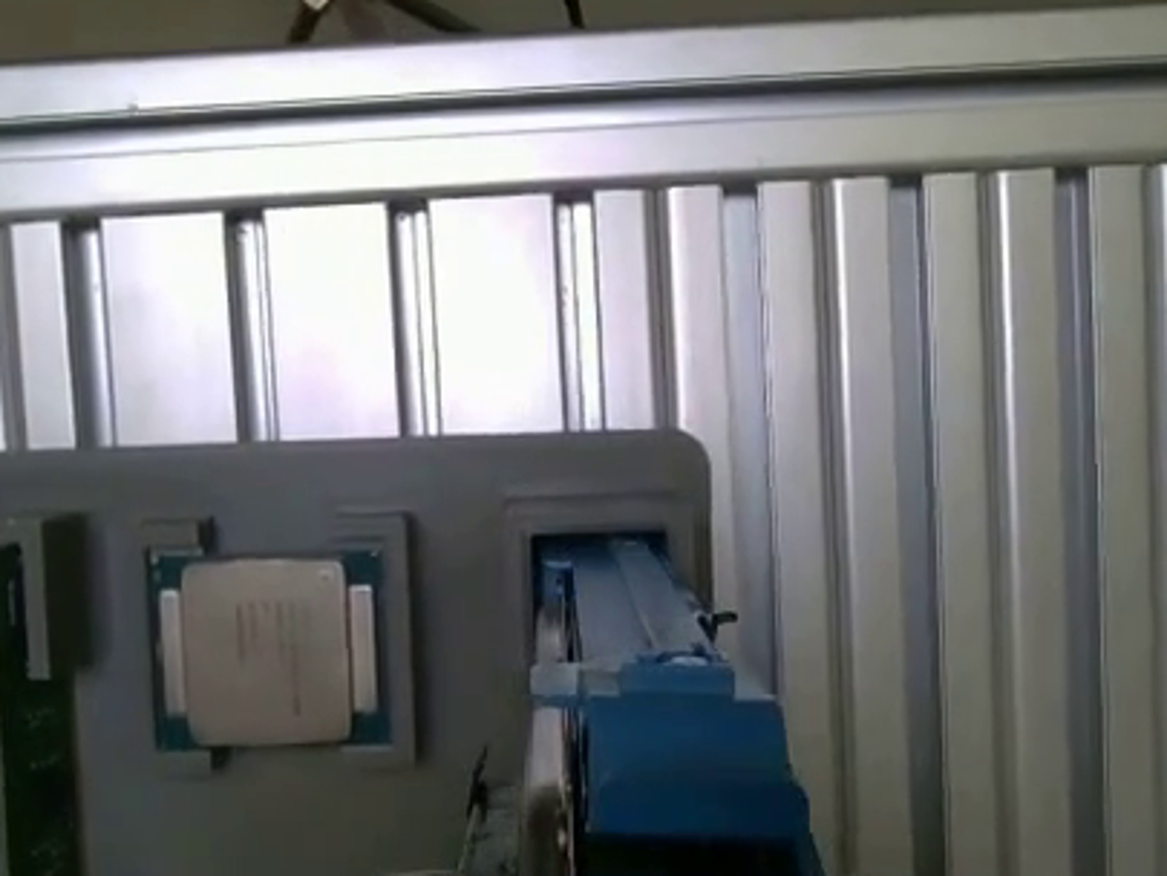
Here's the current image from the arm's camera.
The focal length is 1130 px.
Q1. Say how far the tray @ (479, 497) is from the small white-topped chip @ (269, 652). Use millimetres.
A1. 59

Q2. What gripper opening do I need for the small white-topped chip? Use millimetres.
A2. 37

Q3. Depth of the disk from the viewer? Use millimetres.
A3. 101

